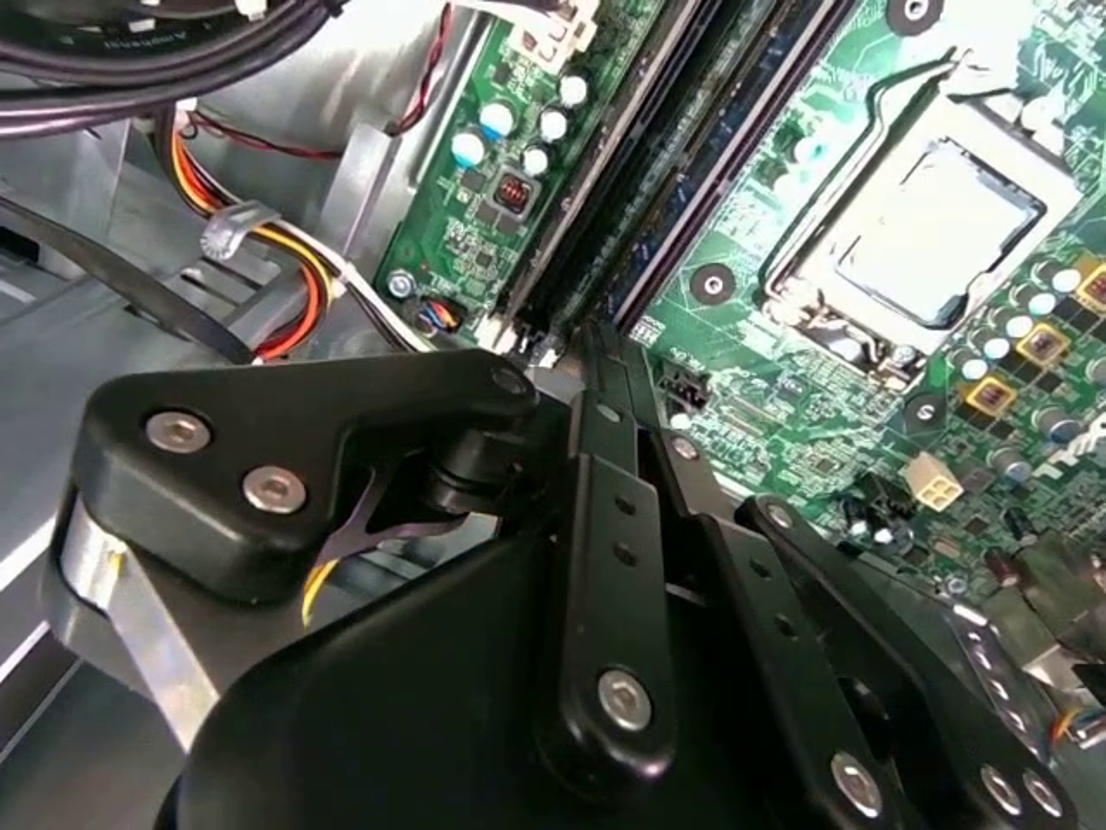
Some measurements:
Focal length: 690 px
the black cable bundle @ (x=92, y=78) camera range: 0.11 meters
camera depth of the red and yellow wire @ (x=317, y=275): 0.17 meters
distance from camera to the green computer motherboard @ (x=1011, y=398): 0.19 meters
